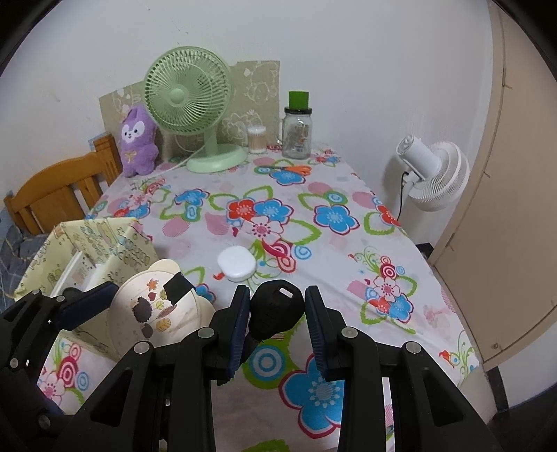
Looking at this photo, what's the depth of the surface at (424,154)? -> 53.8 centimeters
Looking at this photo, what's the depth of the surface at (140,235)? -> 21.8 centimeters
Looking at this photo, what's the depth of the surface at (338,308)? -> 23.9 centimeters
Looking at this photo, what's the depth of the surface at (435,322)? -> 20.9 centimeters
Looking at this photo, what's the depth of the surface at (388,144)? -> 69.0 centimeters
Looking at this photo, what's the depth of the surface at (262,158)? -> 55.4 centimeters
